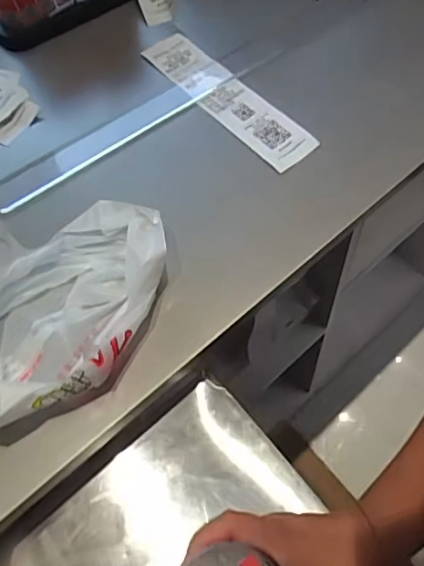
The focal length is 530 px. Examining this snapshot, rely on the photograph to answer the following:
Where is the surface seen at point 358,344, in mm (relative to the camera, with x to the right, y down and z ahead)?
(363, 148, 1306)

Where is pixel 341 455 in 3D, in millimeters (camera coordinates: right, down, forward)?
(278, 362, 1161)

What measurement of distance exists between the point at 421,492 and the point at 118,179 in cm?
38.5

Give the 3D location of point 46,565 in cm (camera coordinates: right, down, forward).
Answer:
(-12.1, 20.6, 43.3)

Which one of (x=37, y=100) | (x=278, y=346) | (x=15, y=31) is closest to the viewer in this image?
(x=15, y=31)

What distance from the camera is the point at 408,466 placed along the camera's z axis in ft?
1.240

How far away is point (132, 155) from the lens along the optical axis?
0.527 metres

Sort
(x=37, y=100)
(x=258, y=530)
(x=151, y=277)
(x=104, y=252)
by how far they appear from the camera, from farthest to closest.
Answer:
(x=37, y=100)
(x=104, y=252)
(x=151, y=277)
(x=258, y=530)

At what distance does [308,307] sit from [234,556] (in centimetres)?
45.7

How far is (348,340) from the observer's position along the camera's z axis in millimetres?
1279

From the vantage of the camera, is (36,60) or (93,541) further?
(36,60)

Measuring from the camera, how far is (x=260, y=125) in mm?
528

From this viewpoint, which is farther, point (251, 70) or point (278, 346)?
point (278, 346)

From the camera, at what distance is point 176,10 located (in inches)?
23.37

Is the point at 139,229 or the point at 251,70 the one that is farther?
the point at 251,70

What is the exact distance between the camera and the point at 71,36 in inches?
24.42

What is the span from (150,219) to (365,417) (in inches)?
36.19

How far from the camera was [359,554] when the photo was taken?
36.0 centimetres

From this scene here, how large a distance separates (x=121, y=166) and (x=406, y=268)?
0.859m

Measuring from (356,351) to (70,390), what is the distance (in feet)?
3.393

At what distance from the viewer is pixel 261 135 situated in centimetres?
52.2

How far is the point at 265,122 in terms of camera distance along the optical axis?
1.729 feet

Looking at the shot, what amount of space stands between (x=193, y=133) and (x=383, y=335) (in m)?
0.967
